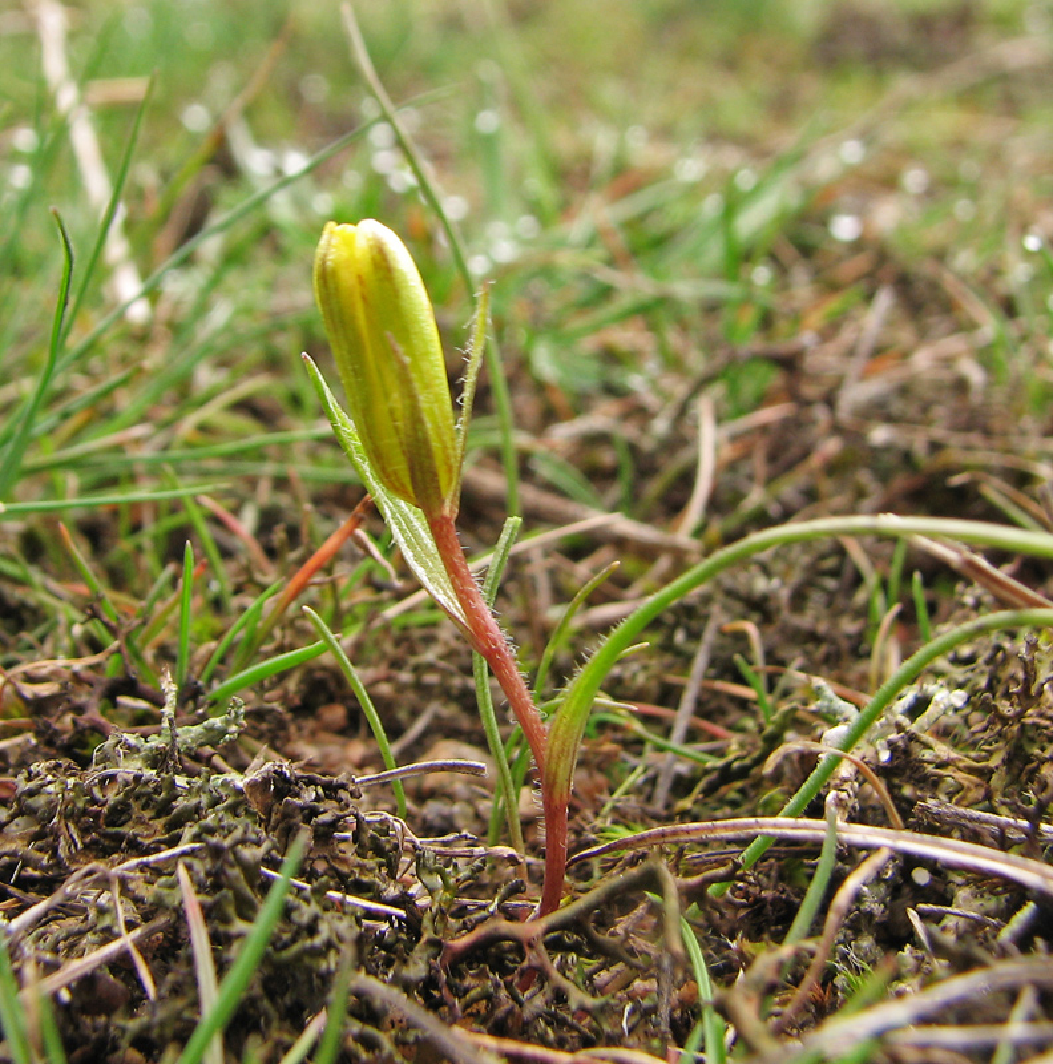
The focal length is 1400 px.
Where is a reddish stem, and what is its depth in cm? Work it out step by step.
Location: (512, 689)
Endpoints: (444, 514), (560, 897)
Size in pixels = √((560 - 444)² + (897 - 514)²) = 400 px
True size ≈ 2.2 cm
Depth = focal length · true size / size in pixels = 1400 · 2.2 / 400 = 7.7 cm
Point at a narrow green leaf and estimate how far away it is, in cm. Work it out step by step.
Location: (391, 504)
Endpoints: (303, 358), (463, 624)
Size in pixels = √((463 - 303)² + (624 - 358)²) = 310 px
True size ≈ 1.8 cm
Depth = focal length · true size / size in pixels = 1400 · 1.8 / 310 = 8.1 cm
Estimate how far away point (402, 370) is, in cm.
7.4
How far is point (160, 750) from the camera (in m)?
0.085
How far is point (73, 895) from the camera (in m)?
0.079
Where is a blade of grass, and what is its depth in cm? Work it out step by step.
Location: (485, 690)
Endpoints: (504, 523), (517, 853)
Size in pixels = √((517 - 504)² + (853 - 523)²) = 330 px
True size ≈ 1.9 cm
Depth = focal length · true size / size in pixels = 1400 · 1.9 / 330 = 8.1 cm
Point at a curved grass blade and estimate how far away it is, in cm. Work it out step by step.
Location: (362, 702)
Endpoints: (309, 607), (404, 817)
Size in pixels = √((404 - 309)² + (817 - 607)²) = 230 px
True size ≈ 1.4 cm
Depth = focal length · true size / size in pixels = 1400 · 1.4 / 230 = 8.5 cm
